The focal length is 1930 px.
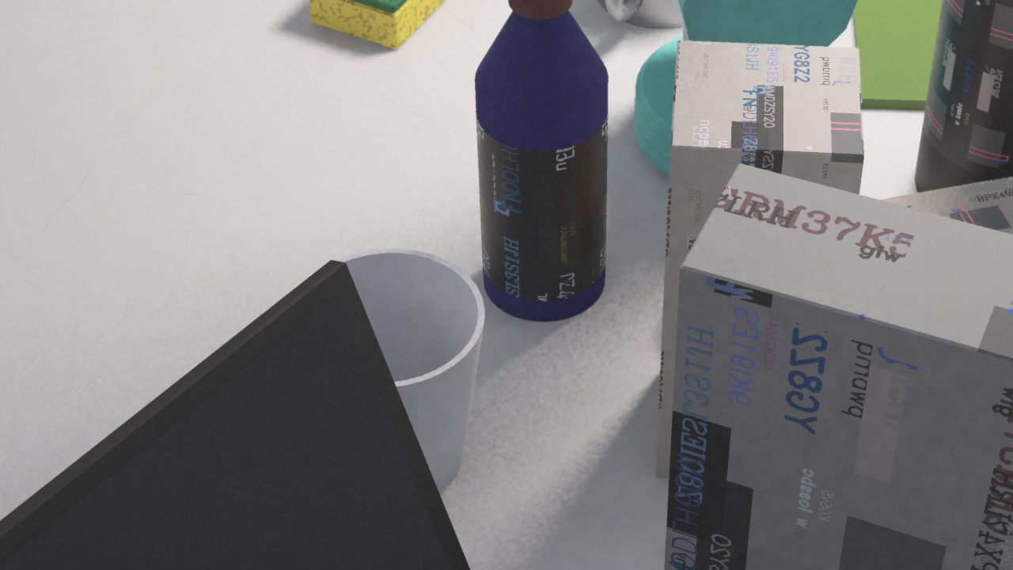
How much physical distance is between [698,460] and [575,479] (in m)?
0.269

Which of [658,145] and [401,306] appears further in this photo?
[658,145]

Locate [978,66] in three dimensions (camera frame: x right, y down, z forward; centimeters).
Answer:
(23.7, -11.0, 96.7)

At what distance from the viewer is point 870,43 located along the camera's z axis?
1.147 m

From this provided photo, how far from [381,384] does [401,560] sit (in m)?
0.073

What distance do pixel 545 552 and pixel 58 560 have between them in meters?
0.297

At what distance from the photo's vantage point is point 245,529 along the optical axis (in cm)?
69.6

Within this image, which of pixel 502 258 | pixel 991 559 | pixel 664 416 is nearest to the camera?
pixel 991 559

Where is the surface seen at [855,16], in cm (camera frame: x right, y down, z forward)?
(21.1, -16.3, 116.7)

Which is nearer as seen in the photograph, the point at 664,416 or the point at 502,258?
the point at 664,416

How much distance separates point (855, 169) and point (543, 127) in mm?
182

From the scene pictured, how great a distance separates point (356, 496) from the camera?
73.3 centimetres

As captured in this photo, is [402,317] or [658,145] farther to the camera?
[658,145]

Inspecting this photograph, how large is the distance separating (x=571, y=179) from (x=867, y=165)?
0.225 meters

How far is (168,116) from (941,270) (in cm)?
63.4

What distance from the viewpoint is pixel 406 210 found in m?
1.058

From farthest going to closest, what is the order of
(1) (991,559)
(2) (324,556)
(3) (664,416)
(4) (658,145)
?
(4) (658,145), (3) (664,416), (2) (324,556), (1) (991,559)

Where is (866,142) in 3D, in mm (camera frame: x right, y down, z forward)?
(204, -81, 1091)

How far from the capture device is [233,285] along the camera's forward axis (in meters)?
1.018

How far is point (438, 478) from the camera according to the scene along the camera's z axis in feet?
2.955

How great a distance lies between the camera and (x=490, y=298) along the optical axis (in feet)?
3.294

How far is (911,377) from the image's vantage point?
583mm

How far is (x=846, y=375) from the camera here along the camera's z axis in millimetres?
594
